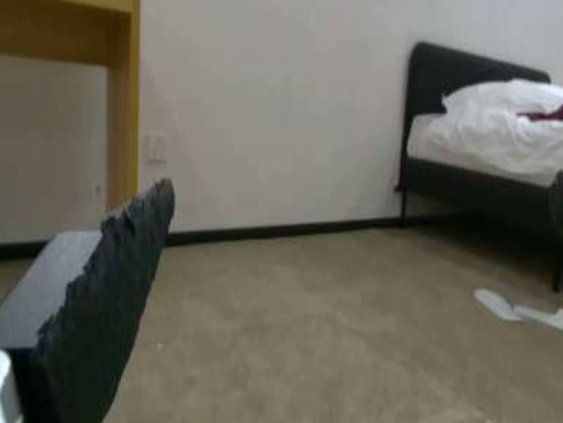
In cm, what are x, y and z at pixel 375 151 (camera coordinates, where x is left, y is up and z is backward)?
(-53.4, 25.5, -257.3)

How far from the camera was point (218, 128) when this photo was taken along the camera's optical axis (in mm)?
2143

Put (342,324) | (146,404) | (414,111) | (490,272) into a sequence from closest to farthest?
(146,404)
(342,324)
(490,272)
(414,111)

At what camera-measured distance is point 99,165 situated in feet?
6.41

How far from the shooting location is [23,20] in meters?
1.66

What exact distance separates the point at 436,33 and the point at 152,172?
5.700ft

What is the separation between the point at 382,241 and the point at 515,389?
50.52 inches

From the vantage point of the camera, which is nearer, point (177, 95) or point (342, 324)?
point (342, 324)

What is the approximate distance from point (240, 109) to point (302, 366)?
3.858 ft

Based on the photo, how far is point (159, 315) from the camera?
1.47 metres

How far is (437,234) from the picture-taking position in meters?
2.63

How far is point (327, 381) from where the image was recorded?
3.879ft

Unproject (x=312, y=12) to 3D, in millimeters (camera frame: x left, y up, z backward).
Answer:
(-160, 740, -2289)

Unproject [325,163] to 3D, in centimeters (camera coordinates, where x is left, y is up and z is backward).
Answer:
(-23.5, 18.9, -243.2)

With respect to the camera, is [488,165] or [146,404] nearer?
[146,404]

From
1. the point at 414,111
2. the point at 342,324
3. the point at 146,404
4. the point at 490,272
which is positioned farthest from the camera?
the point at 414,111

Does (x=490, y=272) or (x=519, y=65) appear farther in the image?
(x=519, y=65)

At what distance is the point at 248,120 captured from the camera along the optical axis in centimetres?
220.8

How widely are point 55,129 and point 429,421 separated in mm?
1576

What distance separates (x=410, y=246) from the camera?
7.688ft

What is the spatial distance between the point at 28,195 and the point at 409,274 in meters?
1.52

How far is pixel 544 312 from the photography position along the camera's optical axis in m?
1.63

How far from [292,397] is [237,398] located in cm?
12.8
